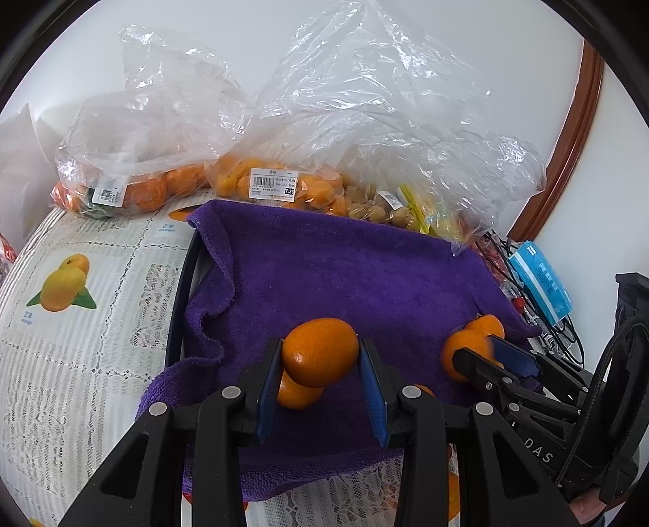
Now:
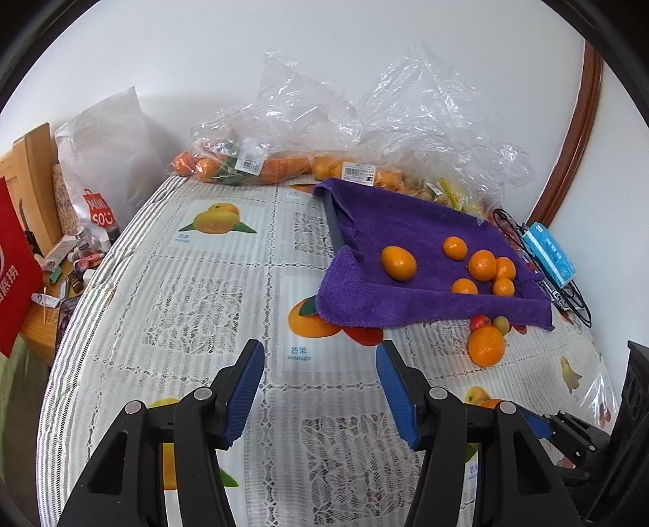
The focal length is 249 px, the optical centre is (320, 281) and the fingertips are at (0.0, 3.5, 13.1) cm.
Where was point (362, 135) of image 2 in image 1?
[252, 127]
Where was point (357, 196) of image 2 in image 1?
[257, 225]
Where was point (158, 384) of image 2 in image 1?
out of view
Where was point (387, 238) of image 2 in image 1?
[293, 301]
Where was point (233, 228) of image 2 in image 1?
[74, 300]
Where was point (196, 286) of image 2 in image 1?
[30, 397]
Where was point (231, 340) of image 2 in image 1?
[59, 483]
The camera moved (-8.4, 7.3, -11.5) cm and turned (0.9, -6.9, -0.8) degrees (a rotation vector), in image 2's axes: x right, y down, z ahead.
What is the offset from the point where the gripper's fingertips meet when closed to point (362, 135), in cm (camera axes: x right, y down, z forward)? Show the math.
In image 1: (252, 127)
Lens distortion: too large to triangulate
Estimated depth: about 27.4 cm
Right of the camera: about 5.3 cm
Down from the camera: about -18.5 cm
Offset = (right, down, depth) - fingertips = (5.3, -18.5, 27.4) - (0.0, 3.5, 13.1) = (5.3, -22.0, 14.3) cm
Between the fingers? no
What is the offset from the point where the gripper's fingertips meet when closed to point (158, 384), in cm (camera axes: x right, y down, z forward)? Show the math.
In image 1: out of view, so can't triangulate
Estimated depth: about 13.1 cm
Right of the camera: about -10.8 cm
Down from the camera: about 6.9 cm
Offset = (right, down, depth) - fingertips = (-10.8, 6.9, 13.1) - (0.0, 3.5, 13.1) = (-10.8, 3.4, 0.0) cm
Between the fingers? no
